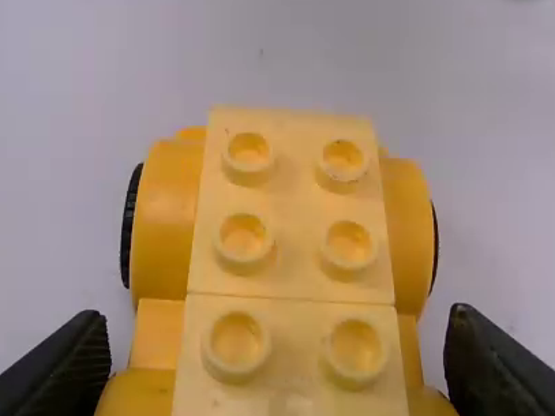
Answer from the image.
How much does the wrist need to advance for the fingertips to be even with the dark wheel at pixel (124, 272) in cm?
About 1.5 cm.

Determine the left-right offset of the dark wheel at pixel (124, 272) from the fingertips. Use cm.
Left 3.0 cm.

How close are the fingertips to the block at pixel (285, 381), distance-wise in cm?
About 2.2 cm.

